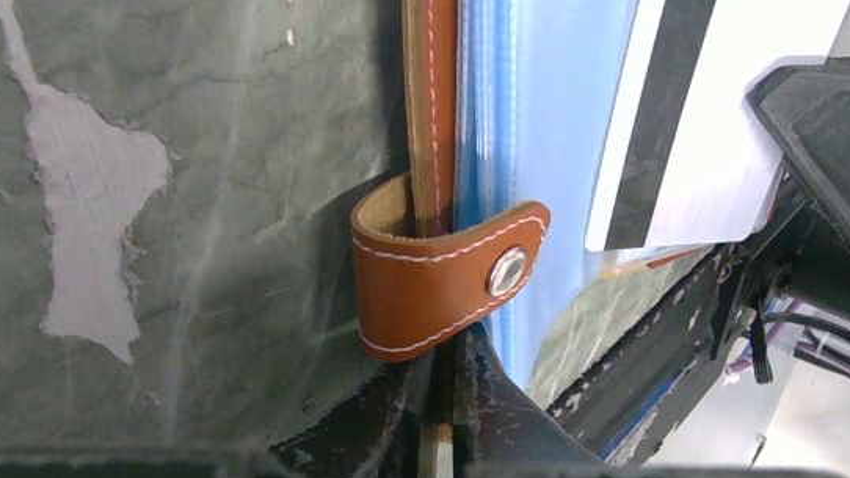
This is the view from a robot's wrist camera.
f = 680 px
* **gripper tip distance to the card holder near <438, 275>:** 0.046m.
